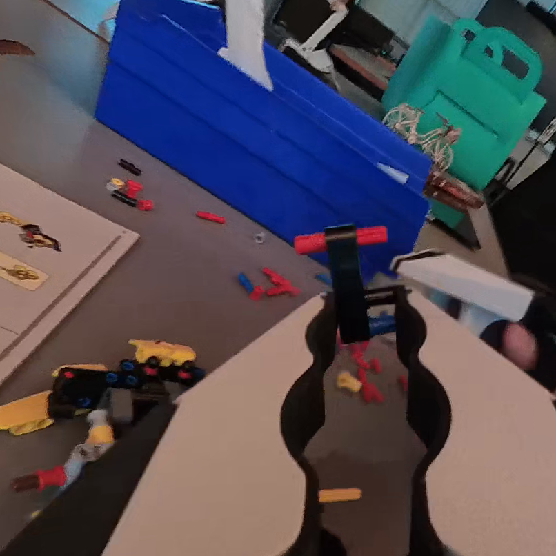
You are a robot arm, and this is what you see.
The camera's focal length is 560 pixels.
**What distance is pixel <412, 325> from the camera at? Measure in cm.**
12.0 cm

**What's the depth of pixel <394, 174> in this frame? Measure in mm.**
463 mm

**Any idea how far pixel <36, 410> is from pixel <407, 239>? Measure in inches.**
12.6 in

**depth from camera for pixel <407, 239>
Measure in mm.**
463 mm

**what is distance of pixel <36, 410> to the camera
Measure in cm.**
23.0 cm

